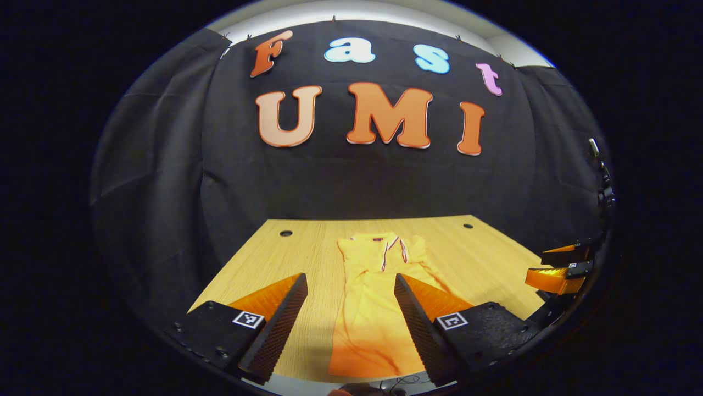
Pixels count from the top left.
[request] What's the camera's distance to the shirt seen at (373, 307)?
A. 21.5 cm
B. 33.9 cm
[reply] B.
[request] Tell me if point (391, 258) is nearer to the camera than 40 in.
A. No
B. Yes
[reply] B.
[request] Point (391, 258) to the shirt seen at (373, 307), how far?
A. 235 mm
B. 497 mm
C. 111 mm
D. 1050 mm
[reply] A.
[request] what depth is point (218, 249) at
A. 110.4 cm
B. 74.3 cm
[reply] B.
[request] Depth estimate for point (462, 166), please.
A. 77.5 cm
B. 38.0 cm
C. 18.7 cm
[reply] A.
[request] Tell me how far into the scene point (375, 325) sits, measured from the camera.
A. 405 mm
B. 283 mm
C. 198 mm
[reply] B.
